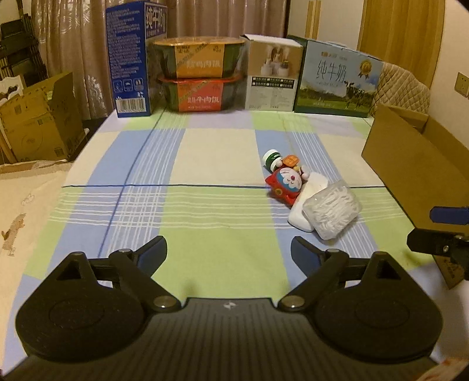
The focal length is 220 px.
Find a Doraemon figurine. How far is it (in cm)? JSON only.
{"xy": [284, 181], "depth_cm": 28.0}
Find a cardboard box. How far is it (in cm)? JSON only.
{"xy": [134, 24], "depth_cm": 31.7}
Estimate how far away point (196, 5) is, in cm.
100.5
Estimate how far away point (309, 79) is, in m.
0.464
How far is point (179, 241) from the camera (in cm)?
24.3
